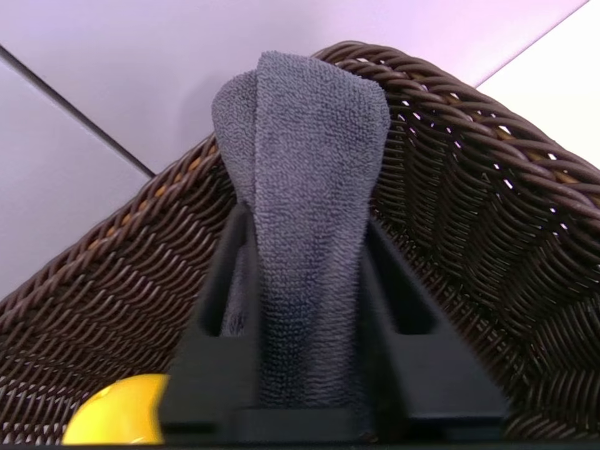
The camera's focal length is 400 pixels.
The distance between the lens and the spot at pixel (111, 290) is 203 millimetres.
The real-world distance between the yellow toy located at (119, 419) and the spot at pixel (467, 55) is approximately 263 millimetres.
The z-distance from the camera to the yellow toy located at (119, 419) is 116 millimetres.
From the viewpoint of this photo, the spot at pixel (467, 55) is 253 millimetres away.
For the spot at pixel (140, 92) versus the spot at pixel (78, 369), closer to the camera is the spot at pixel (140, 92).
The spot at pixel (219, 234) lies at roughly 215 millimetres from the camera.
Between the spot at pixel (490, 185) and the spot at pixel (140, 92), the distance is 141 millimetres.
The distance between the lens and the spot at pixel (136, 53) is 146 millimetres.
